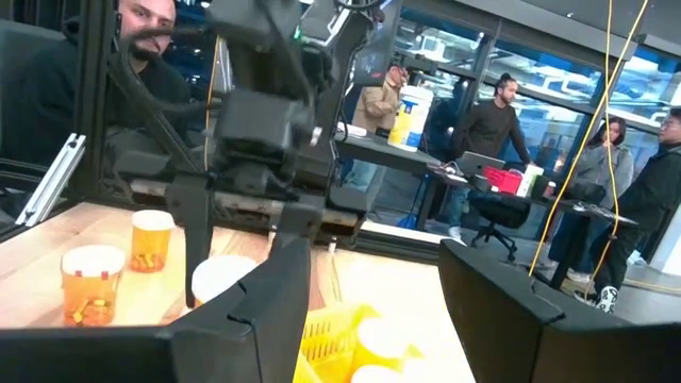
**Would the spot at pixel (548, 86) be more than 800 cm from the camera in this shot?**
No.

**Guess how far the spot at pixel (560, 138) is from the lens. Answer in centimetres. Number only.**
362.7

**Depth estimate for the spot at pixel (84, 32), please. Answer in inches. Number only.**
19.1

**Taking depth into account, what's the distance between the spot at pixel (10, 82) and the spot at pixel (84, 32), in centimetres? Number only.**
33.5

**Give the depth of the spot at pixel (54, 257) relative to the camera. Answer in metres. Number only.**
0.399

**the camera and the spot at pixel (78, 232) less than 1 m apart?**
Yes.

